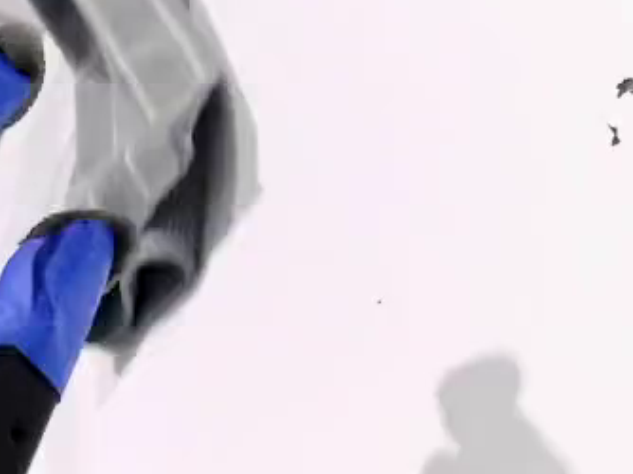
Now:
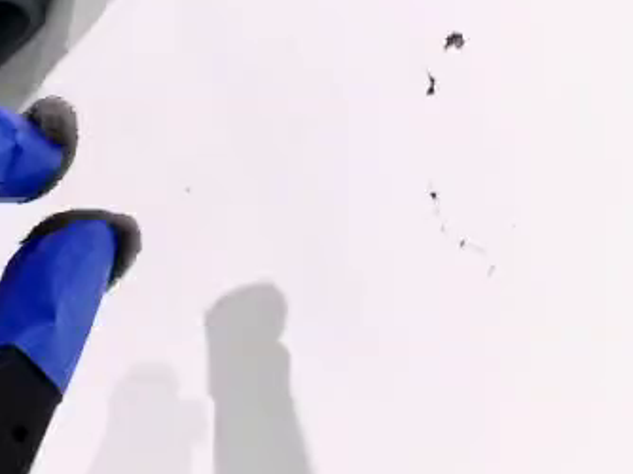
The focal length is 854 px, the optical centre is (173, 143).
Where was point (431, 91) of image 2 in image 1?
[615, 141]
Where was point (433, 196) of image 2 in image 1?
out of view
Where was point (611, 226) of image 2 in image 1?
out of view
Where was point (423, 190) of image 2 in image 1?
out of view
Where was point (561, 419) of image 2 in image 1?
out of view
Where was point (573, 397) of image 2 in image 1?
out of view
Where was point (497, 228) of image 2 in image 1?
out of view
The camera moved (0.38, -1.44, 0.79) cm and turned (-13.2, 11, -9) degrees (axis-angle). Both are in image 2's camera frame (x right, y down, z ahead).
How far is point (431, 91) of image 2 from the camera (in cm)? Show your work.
Same point in image 1: (615, 141)
Lens distortion: small
Without the rotation = (615, 141) rotated by (13.2, -11, 9) degrees = (440, 2)
Shift in y = 2 - 91 = -89 px
Pixels from centre = 2 - 143 = -141 px
Depth = (focal length × move down - pixels from centre × move ahead) / shift = (854 × (-1.44) - (-141) × 0.79) / (-89) = (-1229.76 - (-111.39)) / (-89) = -1118.37 / (-89) = 12.6 cm
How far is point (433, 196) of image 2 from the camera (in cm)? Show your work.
Same point in image 1: out of view, so can't triangulate
Depth by eye ≈ 12.8 cm
